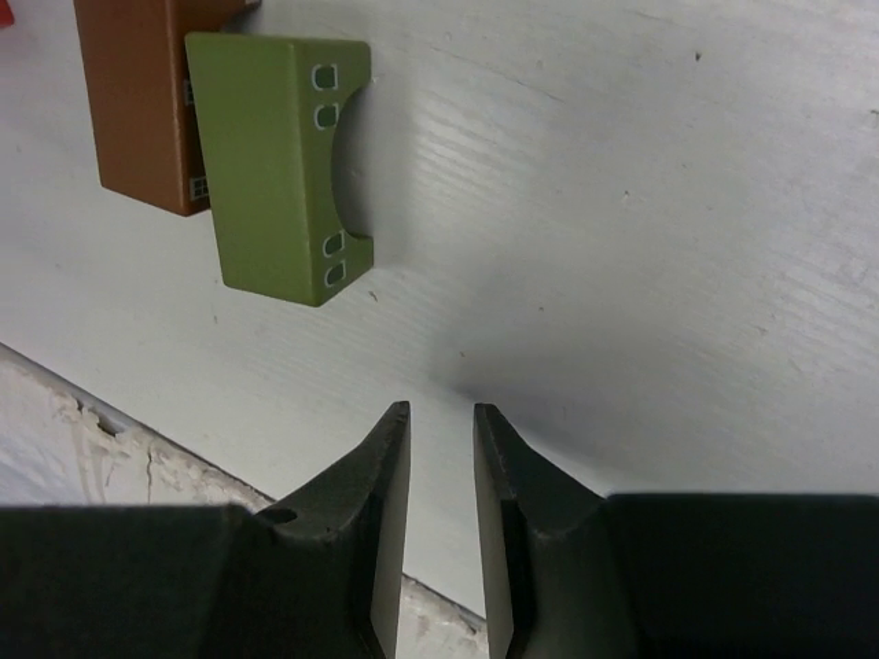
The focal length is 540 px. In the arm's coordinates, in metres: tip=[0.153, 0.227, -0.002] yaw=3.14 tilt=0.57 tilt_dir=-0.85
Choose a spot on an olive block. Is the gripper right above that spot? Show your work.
Olive block: at (275, 165)
Spot straight below the gripper: (466, 376)
Offset right in the image ~ -0.035 m
Offset up in the image ~ 0.063 m
Image right, in the arm's axes = (cos(yaw), sin(yaw)) = (cos(3.14), sin(3.14)) = (-1.000, 0.002)
Image up, in the arm's axes = (-sin(yaw), cos(yaw)) = (-0.002, -1.000)
Move = offset right * image right + offset up * image up = -0.035 * (-1.000, 0.002) + 0.063 * (-0.002, -1.000) = (0.035, -0.063) m
Target = tip + move = (0.153, 0.227) + (0.035, -0.063) = (0.188, 0.164) m
Length of the move = sqrt(0.035**2 + (-0.063)**2) = 0.072 m
Lined up (within 0.02 m)? 0.072 >= 0.02, so no
